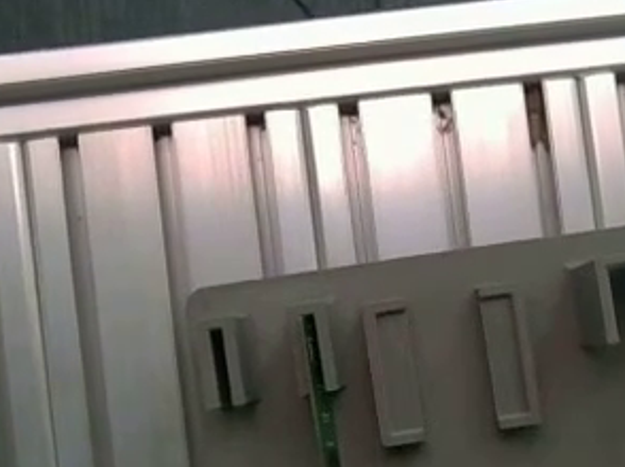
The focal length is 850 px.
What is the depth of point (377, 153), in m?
0.357
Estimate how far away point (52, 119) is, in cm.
35.3
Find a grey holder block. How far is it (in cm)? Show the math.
Position in the image: (222, 340)
Opposite edges: (221, 319), (226, 408)
Size in the image = sqrt((226 - 221)**2 + (408 - 319)**2) = 89 px
Physical size ~ 3.5 cm
Depth = focal length * physical size / size in the image = 850 * 3.5 / 89 = 33.4 cm
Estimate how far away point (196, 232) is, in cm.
35.4
